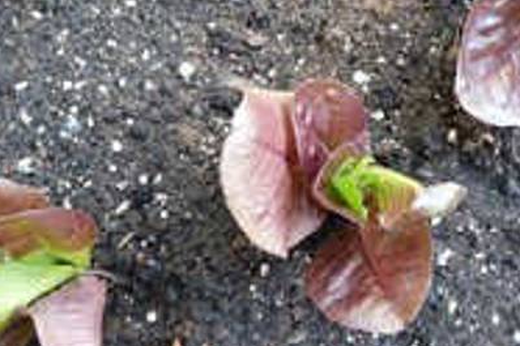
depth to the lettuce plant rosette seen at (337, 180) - 712 mm
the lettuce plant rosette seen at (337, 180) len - 123 mm
